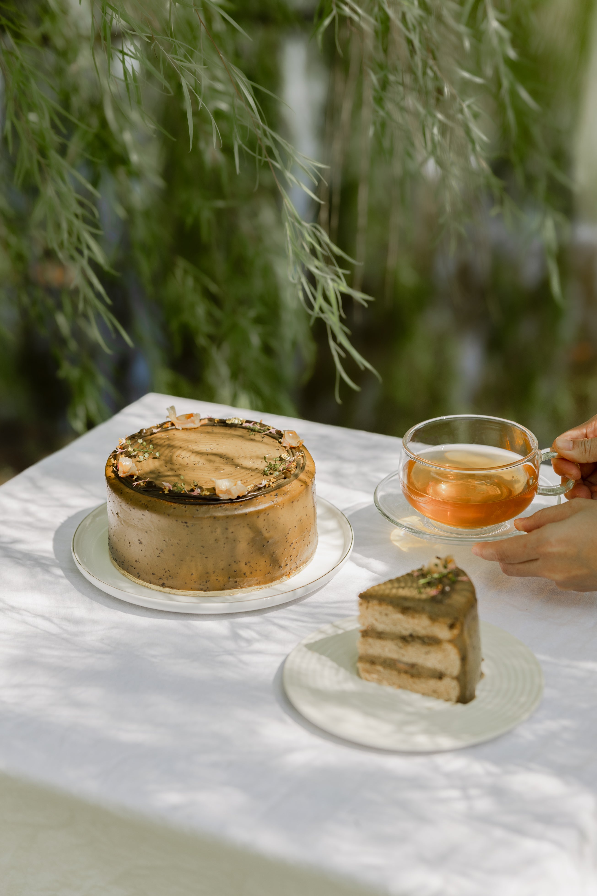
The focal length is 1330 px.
(1) Determine whether the glass saucer is located at a distance greater than 61 centimetres from the camera. Write 1 for yes and 0 for no.
Solution: 1
(2) Based on this photo, what's the distance between the glass saucer near (439, 530) and the round layer cake near (209, 505)? No need to be exact. Say it as you would aloud.
Solution: Twenty centimetres
(3) What's the camera's distance to pixel (452, 630)? No need to be exact. Say it as you would aloud.
Solution: Eighty-four centimetres
